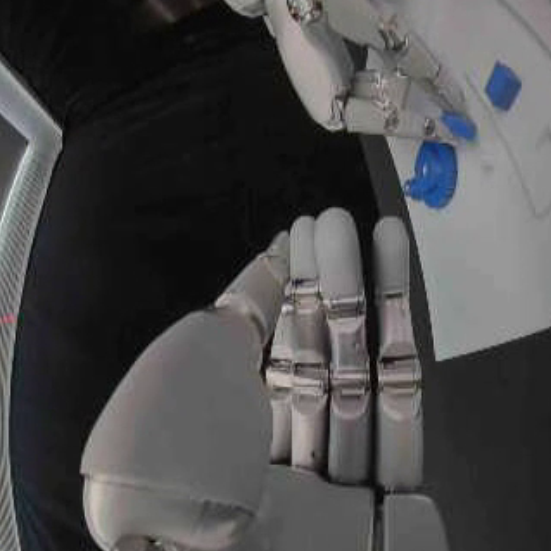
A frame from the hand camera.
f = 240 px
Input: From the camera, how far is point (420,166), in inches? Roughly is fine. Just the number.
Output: 8
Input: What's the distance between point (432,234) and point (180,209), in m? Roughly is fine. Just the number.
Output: 0.65
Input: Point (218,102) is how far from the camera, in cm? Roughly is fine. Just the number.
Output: 80
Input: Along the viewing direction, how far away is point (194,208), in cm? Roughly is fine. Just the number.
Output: 67
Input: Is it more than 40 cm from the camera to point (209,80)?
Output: Yep
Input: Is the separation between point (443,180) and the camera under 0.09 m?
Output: Nope
